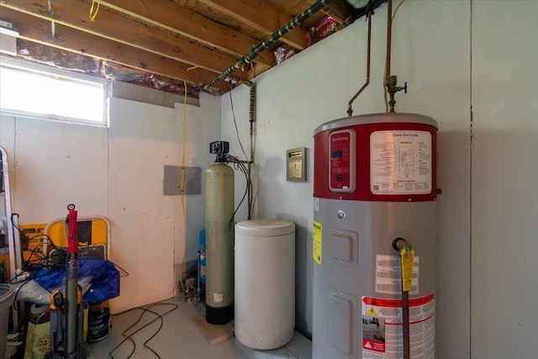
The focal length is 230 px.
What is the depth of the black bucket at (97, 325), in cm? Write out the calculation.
Edge pixels: (100, 307), (99, 341)
Actual size ~ 28.4 cm
Size in the image = sqrt((100 - 99)**2 + (341 - 307)**2) = 34 px
Distance = focal length * actual size / size in the image = 230 * 28.4 / 34 = 192.1 cm
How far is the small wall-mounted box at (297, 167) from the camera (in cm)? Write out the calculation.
Edge pixels: (296, 148), (296, 182)
Actual size ~ 28.0 cm
Size in the image = 182 - 148 = 34 px
Distance = focal length * actual size / size in the image = 230 * 28.0 / 34 = 189.4 cm
